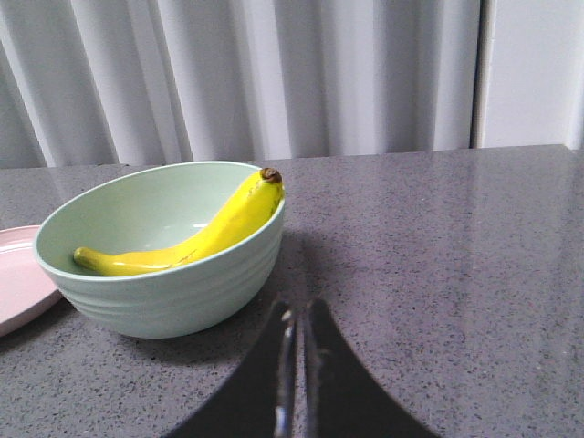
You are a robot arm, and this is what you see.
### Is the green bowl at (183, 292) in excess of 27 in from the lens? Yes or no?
no

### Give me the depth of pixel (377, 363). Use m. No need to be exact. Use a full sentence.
The depth of pixel (377, 363) is 0.32 m.

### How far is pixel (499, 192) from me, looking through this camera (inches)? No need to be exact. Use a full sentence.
From the lens, pixel (499, 192) is about 21 in away.

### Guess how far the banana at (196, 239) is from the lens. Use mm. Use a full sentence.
The range from the camera to the banana at (196, 239) is 391 mm.

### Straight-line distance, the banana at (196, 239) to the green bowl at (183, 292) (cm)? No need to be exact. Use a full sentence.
A straight line from the banana at (196, 239) to the green bowl at (183, 292) would be 10 cm long.

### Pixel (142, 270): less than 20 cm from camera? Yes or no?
no

